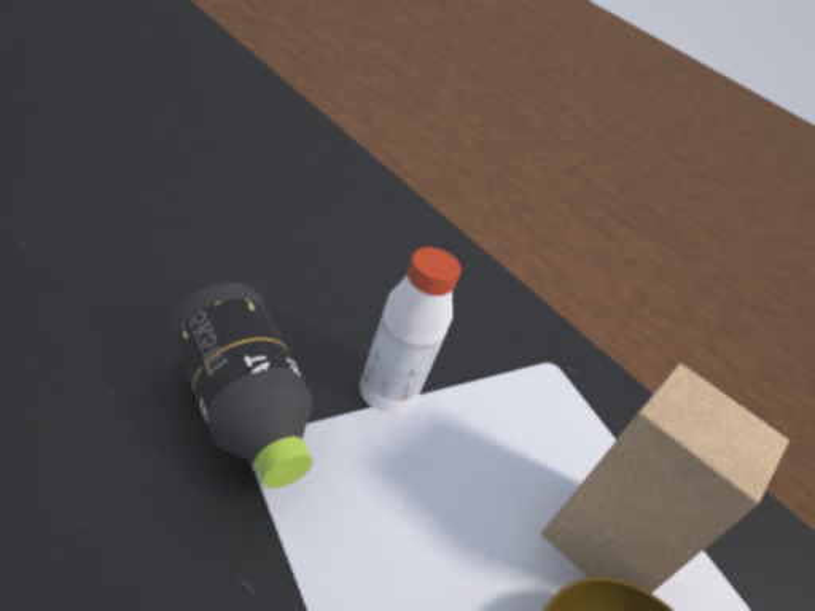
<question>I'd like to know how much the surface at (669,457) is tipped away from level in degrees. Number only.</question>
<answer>90</answer>
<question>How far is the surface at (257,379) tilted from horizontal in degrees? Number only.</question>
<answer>9</answer>
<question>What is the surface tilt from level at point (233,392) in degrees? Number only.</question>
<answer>37</answer>
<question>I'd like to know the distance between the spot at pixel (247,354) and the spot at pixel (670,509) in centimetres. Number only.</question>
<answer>24.9</answer>
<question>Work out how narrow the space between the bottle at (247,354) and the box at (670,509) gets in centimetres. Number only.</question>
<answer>15.3</answer>
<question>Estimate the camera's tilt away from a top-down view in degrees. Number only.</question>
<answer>49</answer>
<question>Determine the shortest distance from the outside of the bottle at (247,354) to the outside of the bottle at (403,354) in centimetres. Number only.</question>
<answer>5.2</answer>
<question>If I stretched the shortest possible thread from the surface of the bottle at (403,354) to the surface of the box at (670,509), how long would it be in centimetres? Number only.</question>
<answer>12.0</answer>
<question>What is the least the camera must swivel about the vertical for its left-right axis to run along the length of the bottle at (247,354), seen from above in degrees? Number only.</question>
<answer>60</answer>
